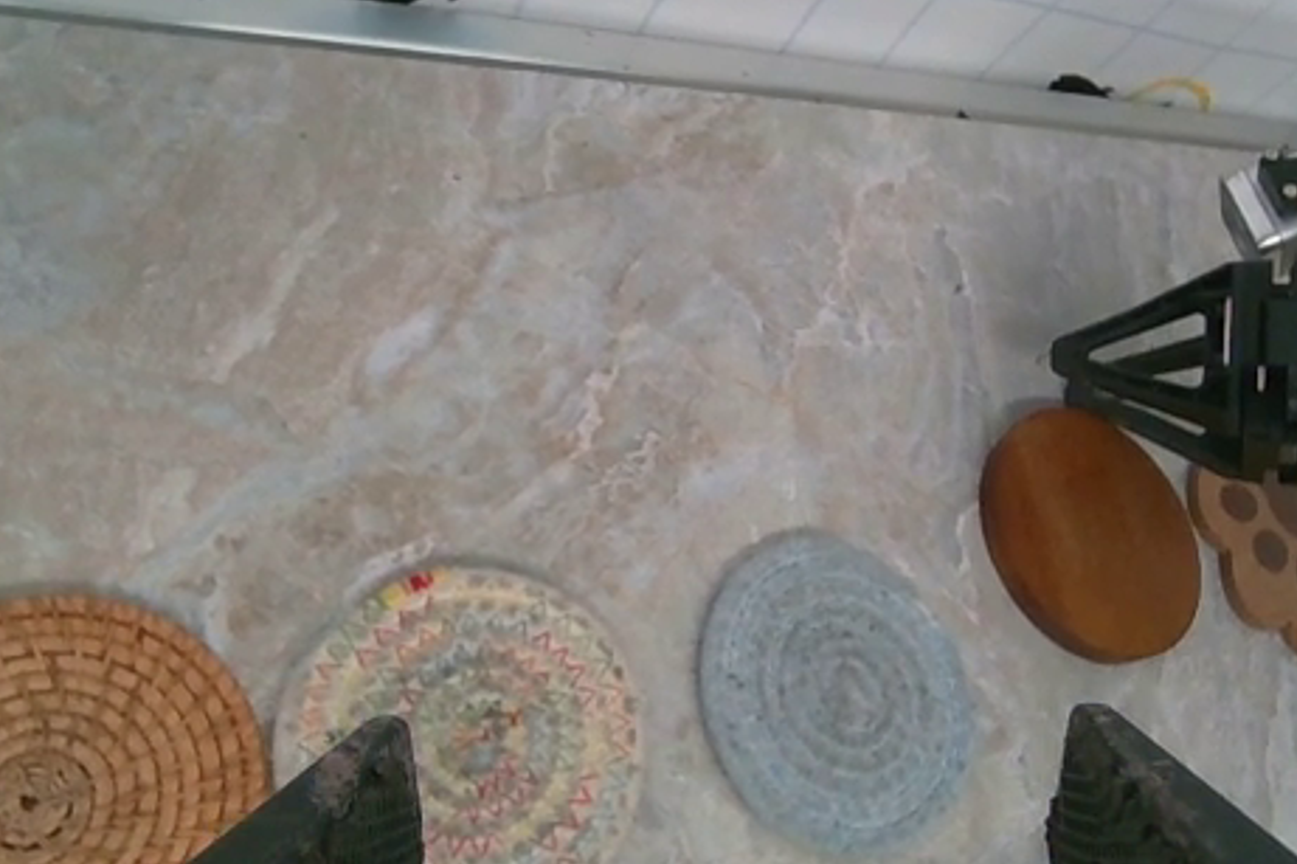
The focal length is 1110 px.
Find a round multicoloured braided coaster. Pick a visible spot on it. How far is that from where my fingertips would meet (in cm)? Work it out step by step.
Where the fingertips would meet: pixel (738, 770), depth ≈ 9.6 cm
Round multicoloured braided coaster: pixel (462, 710), depth ≈ 32.1 cm
Ahead = object depth - fingertip depth = 32.1 - 9.6 = 22.5 cm
Right of the fingertips ≈ -7.7 cm
Down from the fingertips ≈ 6.0 cm
Distance = √(ahead² + right² + down²) = √(22.5² + (-7.7)² + 6.0²) = 24.5 cm
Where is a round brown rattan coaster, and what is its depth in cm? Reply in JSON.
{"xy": [9, 795], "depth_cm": 26.6}
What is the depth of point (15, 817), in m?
0.265
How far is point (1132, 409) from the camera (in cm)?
47.7
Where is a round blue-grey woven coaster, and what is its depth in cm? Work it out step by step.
Position in the image: (834, 688)
Edges: (733, 562), (921, 825)
Size in the image = √((921 - 733)² + (825 - 562)²) = 323 px
Physical size ≈ 10.8 cm
Depth = focal length × physical size / size in the image = 1110 × 10.8 / 323 = 37.1 cm
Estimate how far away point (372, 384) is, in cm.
36.0
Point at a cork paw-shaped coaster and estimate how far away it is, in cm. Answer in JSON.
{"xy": [1289, 555], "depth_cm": 51.3}
